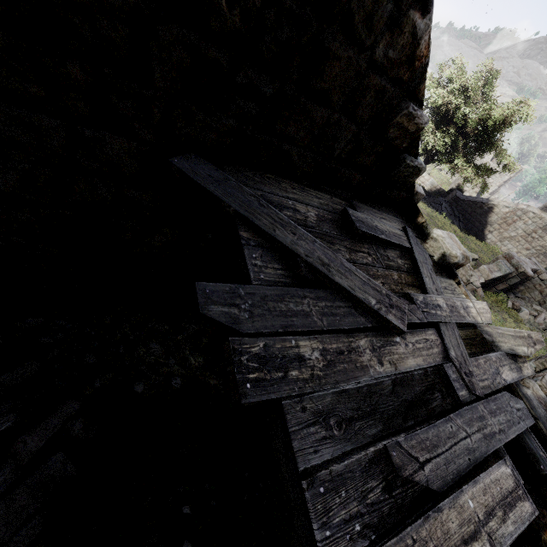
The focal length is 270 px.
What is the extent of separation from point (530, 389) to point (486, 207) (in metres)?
29.2

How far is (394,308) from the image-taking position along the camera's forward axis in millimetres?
2559

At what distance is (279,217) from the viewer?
101 inches

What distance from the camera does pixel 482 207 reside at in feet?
86.5

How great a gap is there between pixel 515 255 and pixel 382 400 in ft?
62.7

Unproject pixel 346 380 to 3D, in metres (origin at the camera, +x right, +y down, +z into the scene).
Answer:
(0.53, 0.78, 1.99)

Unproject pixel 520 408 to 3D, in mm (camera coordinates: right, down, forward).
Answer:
(2768, 1511, 3070)

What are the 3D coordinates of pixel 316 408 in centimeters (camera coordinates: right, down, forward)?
(27, 86, 173)

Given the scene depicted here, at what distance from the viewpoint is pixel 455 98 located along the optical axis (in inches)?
723

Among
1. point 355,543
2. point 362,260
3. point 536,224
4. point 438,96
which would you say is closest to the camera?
point 355,543

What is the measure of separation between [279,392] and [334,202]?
272cm

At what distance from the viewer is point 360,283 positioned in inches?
100

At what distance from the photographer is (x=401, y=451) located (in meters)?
1.87

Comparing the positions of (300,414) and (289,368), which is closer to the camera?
(300,414)

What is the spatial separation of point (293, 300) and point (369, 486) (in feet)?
4.08

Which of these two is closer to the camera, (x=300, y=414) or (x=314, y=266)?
(x=300, y=414)

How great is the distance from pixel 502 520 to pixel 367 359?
1344 mm

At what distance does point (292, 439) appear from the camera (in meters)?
1.54

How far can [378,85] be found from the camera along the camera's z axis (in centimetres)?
273

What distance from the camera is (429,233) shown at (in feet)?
15.1

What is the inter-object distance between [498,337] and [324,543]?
3881mm

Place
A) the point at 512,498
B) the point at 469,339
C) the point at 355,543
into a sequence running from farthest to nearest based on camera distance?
the point at 469,339, the point at 512,498, the point at 355,543

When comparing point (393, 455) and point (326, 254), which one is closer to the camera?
point (393, 455)
